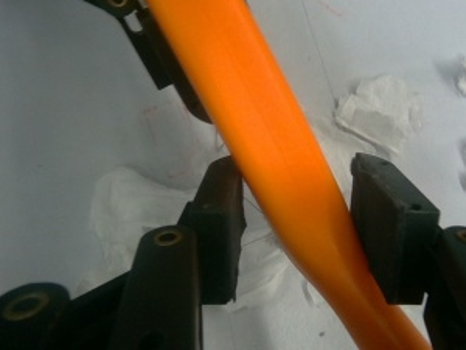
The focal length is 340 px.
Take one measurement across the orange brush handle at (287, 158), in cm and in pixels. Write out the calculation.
Actual size ≈ 2.1 cm
Opposite edges: (247, 181), (316, 143)
Size in the image = √((316 − 247)² + (181 − 143)²) = 79 px
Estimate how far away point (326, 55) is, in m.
0.226
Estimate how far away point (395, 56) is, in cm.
23.4
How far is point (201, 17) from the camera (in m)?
0.081
